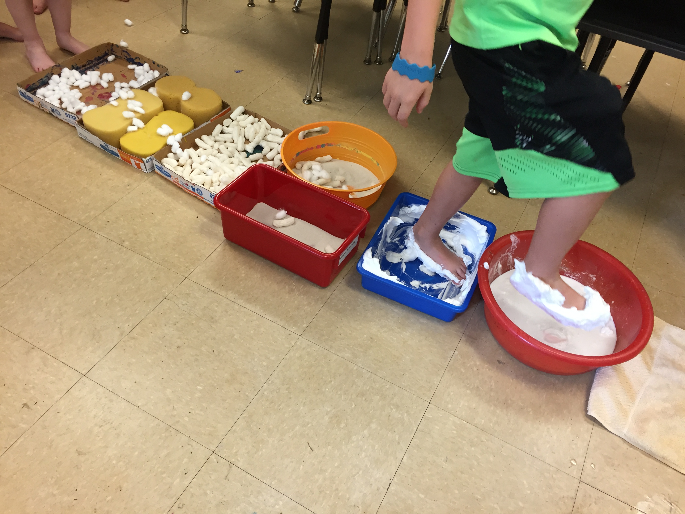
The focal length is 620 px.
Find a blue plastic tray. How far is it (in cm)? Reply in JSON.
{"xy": [410, 293], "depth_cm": 126.8}
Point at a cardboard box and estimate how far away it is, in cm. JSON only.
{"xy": [128, 158], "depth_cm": 150.3}
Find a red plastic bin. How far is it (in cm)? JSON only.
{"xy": [298, 208], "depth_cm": 142.8}
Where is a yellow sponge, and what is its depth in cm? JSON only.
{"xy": [116, 119], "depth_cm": 152.7}
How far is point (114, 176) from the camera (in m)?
1.497
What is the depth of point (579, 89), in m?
0.962
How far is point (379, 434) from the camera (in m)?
1.144
